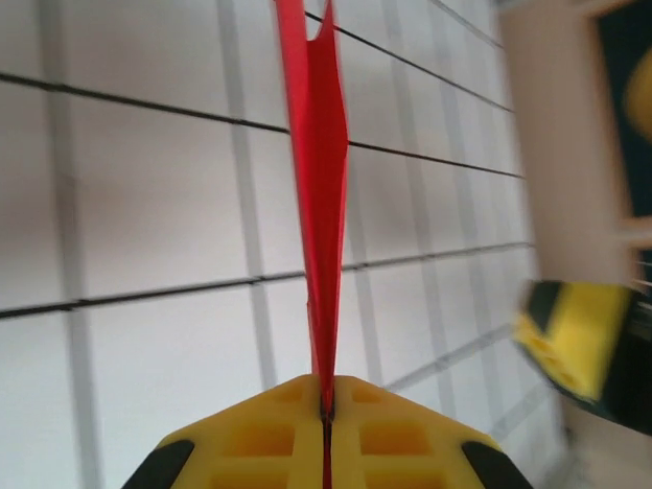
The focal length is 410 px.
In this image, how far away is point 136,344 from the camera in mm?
197

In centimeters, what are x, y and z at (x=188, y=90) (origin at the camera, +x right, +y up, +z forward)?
(-7.9, 8.9, 23.6)

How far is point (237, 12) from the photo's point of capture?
270mm

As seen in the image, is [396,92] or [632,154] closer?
[396,92]

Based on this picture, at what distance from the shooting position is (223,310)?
0.23 meters

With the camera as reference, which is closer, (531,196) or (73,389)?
(73,389)

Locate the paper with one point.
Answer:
[320,180]

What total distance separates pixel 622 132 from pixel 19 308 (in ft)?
2.40

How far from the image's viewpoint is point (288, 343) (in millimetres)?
264

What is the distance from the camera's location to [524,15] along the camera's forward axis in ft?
2.23

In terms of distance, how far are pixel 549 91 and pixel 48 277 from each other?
28.56 inches

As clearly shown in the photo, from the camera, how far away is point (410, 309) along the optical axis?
365 millimetres

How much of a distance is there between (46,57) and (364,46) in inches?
10.27

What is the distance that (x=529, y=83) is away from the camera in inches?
26.62

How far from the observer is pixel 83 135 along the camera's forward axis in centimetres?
19.3

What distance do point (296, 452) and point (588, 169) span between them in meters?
0.71

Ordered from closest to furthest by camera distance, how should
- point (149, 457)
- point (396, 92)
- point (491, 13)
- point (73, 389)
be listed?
point (149, 457)
point (73, 389)
point (396, 92)
point (491, 13)

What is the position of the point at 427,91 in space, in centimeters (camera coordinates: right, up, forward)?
(11.0, 16.5, 44.5)
